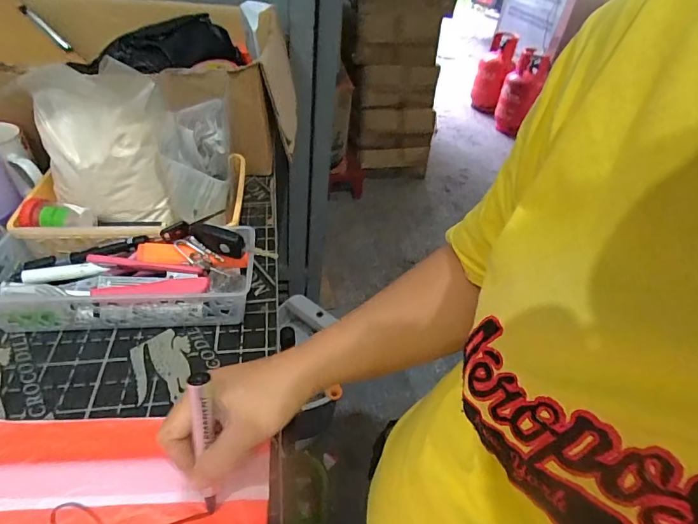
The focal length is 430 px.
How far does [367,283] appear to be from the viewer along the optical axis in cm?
200.9

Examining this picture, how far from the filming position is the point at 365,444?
1.257 m

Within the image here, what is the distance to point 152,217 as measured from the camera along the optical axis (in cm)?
58.5

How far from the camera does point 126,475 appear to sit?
349 mm

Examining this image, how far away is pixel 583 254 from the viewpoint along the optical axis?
0.203m

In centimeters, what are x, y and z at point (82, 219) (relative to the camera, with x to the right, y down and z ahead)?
(-32.8, -5.2, 52.4)

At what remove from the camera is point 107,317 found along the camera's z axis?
447mm

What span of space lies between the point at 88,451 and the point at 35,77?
1.510 ft

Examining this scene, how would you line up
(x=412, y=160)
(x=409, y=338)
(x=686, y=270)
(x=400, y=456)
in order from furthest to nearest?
1. (x=412, y=160)
2. (x=409, y=338)
3. (x=400, y=456)
4. (x=686, y=270)

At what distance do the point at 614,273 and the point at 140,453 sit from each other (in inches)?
14.90

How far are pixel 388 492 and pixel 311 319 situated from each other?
1056 millimetres

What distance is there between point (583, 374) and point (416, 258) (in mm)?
1902

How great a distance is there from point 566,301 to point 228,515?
0.968ft

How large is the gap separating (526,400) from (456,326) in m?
0.173

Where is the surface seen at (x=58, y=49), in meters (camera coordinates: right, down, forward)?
(-0.593, -0.434, 0.869)

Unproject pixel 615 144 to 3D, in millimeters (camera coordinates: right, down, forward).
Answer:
(128, -57, 205)

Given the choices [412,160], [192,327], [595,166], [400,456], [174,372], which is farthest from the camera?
[412,160]

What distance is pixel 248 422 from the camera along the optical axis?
306mm

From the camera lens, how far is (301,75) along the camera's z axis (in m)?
1.018

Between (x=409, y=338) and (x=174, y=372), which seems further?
(x=174, y=372)

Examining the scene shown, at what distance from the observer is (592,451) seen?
183mm

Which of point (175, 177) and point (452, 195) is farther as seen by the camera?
point (452, 195)

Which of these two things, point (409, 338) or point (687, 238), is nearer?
point (687, 238)
